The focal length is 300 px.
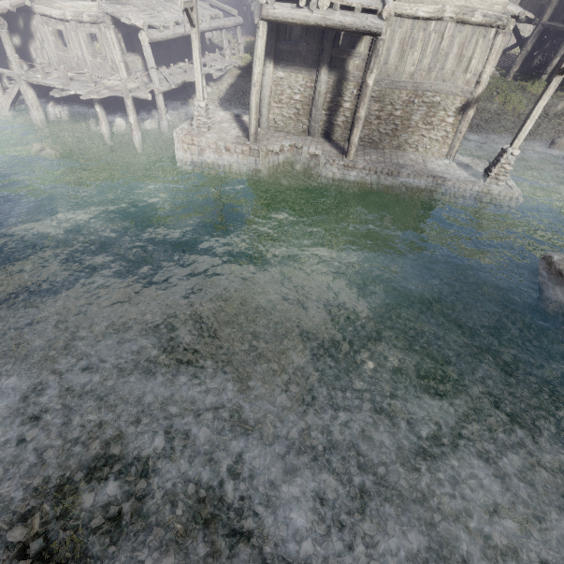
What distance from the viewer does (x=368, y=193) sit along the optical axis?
14.0 metres

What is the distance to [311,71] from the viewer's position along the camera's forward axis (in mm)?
13585

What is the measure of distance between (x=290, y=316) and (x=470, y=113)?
1323cm

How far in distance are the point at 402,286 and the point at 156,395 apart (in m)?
7.76

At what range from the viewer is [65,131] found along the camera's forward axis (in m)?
17.1

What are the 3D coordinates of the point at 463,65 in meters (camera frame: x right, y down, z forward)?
(7.76, -9.24, 12.55)

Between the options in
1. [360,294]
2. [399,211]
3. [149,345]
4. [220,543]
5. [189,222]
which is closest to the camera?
[220,543]

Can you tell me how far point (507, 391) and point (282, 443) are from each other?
18.4 feet

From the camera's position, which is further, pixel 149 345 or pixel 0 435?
pixel 149 345

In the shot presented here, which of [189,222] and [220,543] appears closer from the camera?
[220,543]

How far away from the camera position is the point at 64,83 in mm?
15412

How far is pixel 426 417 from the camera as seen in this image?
6.61 m

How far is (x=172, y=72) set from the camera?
673 inches

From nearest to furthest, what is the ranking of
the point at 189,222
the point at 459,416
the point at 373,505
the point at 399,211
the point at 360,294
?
the point at 373,505
the point at 459,416
the point at 360,294
the point at 189,222
the point at 399,211

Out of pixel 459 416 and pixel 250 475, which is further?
pixel 459 416

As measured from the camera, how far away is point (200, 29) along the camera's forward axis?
18.5 meters

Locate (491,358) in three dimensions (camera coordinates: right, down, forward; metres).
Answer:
(5.55, 2.02, 7.94)

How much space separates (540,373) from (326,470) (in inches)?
246

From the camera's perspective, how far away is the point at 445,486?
562 centimetres

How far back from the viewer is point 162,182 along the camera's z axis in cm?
1375

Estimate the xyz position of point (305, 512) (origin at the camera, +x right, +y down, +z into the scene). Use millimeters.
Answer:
(396, 3864, 5117)

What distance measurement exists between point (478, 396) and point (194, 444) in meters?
6.48

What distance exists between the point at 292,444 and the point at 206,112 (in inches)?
565
